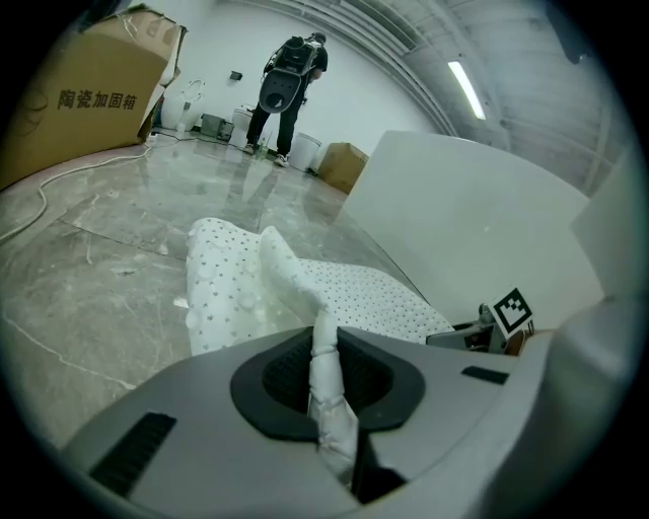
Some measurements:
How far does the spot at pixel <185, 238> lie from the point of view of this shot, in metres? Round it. 0.19
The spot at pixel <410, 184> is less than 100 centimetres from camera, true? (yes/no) Yes
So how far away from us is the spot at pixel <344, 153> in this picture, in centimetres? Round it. 187
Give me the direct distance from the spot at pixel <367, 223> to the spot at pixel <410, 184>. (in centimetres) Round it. 27
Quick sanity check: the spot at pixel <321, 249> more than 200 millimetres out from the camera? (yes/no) Yes
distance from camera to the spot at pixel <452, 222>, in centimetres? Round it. 40
